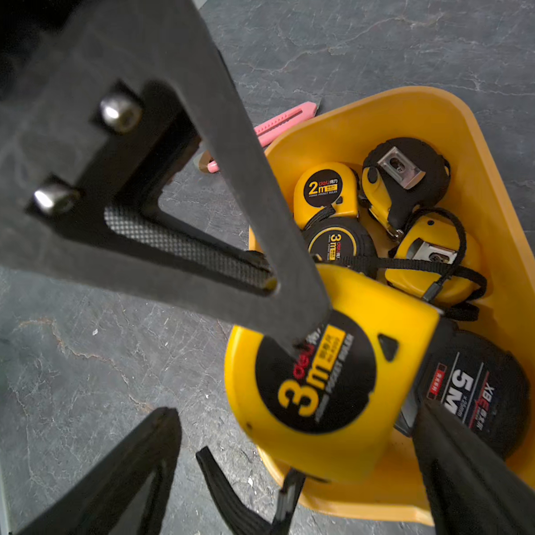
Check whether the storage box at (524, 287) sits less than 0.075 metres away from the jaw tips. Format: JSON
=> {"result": false}
